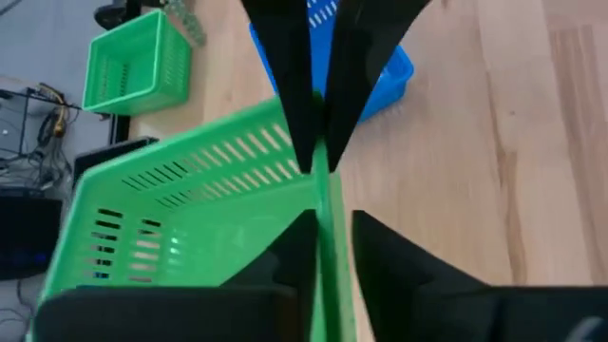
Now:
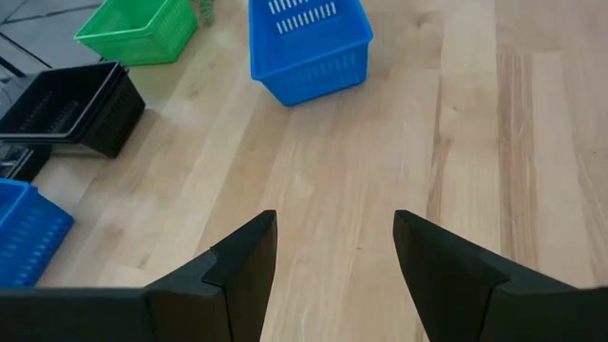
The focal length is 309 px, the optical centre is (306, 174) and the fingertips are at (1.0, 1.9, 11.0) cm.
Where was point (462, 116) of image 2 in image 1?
[522, 121]
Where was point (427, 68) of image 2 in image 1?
[469, 65]
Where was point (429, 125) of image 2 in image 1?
[489, 139]
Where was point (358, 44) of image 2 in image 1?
[400, 81]
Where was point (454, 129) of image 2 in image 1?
[517, 140]
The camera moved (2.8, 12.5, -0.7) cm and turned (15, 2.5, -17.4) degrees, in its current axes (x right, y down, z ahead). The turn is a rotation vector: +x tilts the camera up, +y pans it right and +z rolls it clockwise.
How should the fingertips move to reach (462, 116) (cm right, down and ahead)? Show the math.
In image 1: (522, 121)
Lens distortion: small
Corrected for the turn = (522, 121) rotated by (-15, -2.5, 17.4) degrees = (500, 266)
Parallax in y = 266 − 116 = 150 px
Pixels from centre = 266 − 174 = 92 px
Depth = (focal length × move down − pixels from centre × move ahead) ÷ parallax = (309 × 12.5 − 92 × (-0.7)) ÷ 150 = (3862.5 − (-64.4)) ÷ 150 = 3926.9 ÷ 150 = 26.2 cm
Right of the camera = (x − centre x) × depth ÷ focal length = (462 − 306) × 26.2 ÷ 309 = 13.2 cm
Down from the camera = (y − centre y) × depth ÷ focal length = (116 − 174) × 26.2 ÷ 309 = -4.9 cm
Offset = (right, down, depth) − fingertips = (13.2, -4.9, 26.2) − (1.0, 1.9, 11.0) = (12.2, -6.8, 15.2) cm
Between the fingers? no
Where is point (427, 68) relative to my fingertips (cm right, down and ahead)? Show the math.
In image 1: (469, 65)
Lens distortion: small
Corrected for the turn = (469, 65) rotated by (-15, -2.5, 17.4) degrees = (459, 198)
Parallax in y = 198 − 68 = 130 px
Pixels from centre = 198 − 174 = 24 px
Depth = (focal length × move down − pixels from centre × move ahead) ÷ parallax = (309 × 12.5 − 24 × (-0.7)) ÷ 130 = (3862.5 − (-16.8)) ÷ 130 = 3879.3 ÷ 130 = 29.8 cm
Right of the camera = (x − centre x) × depth ÷ focal length = (427 − 306) × 29.8 ÷ 309 = 11.7 cm
Down from the camera = (y − centre y) × depth ÷ focal length = (68 − 174) × 29.8 ÷ 309 = -10.2 cm
Offset = (right, down, depth) − fingertips = (11.7, -10.2, 29.8) − (1.0, 1.9, 11.0) = (10.7, -12.1, 18.8) cm
Between the fingers? no
